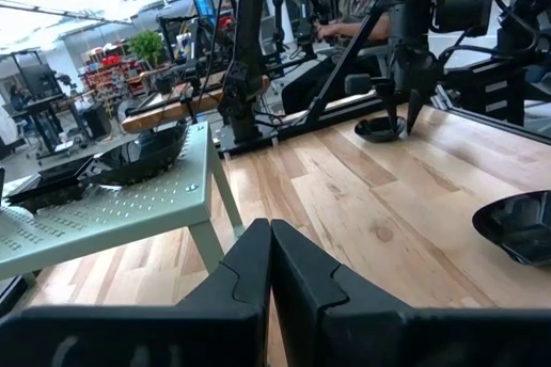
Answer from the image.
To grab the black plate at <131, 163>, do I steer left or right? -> Left.
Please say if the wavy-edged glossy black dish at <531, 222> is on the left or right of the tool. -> Right.
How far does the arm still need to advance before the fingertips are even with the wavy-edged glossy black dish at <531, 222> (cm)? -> Approximately 18.4 centimetres.
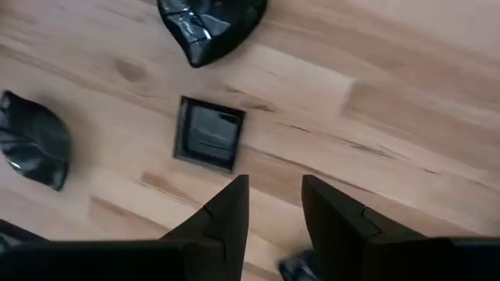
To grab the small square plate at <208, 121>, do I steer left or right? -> Left.
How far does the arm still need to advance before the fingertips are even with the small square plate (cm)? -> Approximately 13.7 centimetres.
